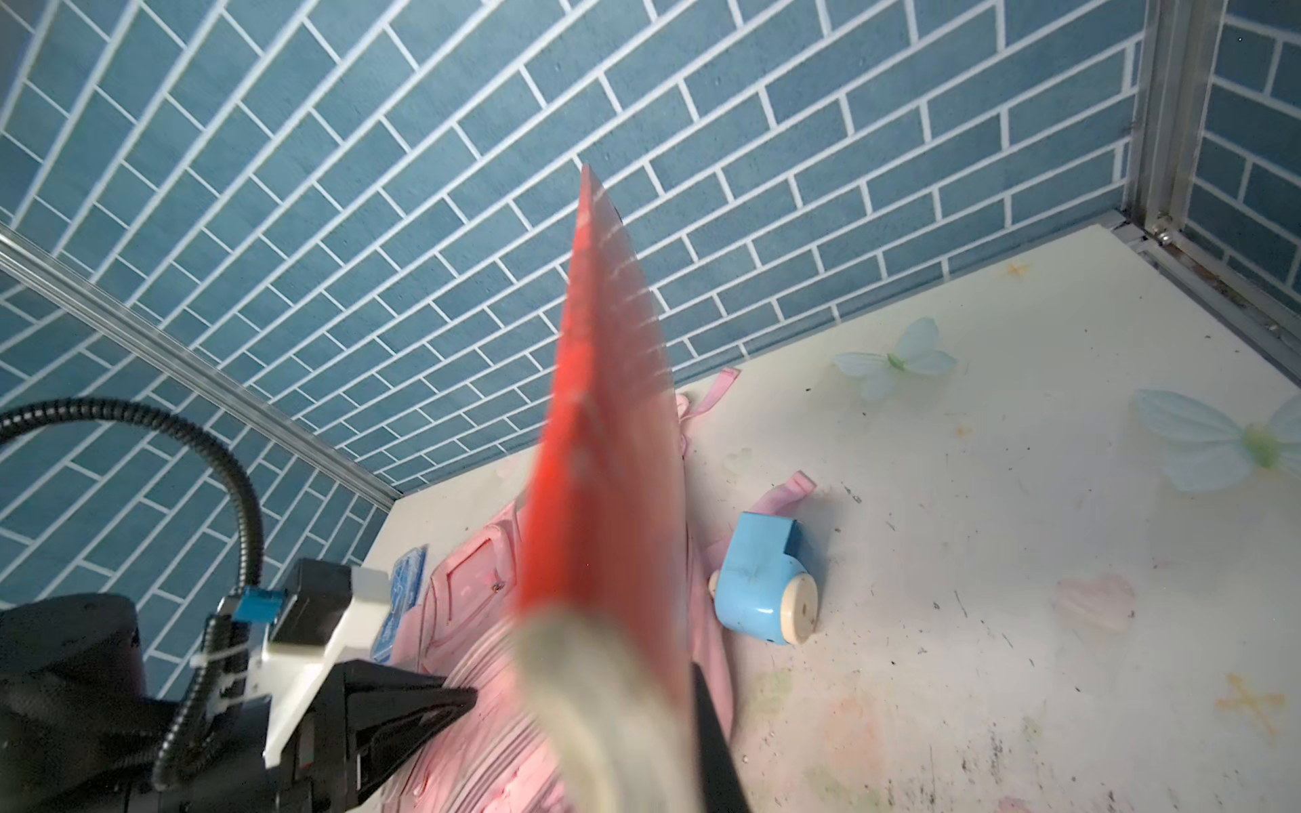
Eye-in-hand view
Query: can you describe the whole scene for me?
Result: it's a robot work area with a pale, floral-patterned table surrounded by blue brick-print panels. a pink bag and a light blue gadget with a cream knob lie on the table, while a blurry red object fills the middle of the view. a black robot arm with a ribbed cable comes in on the left.
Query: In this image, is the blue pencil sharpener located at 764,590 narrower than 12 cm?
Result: yes
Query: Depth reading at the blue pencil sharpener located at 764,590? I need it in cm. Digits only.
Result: 32.8
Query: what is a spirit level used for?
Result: it's used to check whether a surface is perfectly horizontal or vertical.
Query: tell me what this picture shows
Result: a blurry red object looms close to the camera over a pale tabletop with a pink bag and a small blue gadget on it, and a black robot arm reaches in from the left.
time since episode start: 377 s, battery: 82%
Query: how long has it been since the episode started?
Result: 377 seconds
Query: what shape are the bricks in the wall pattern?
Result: they're rectangles.
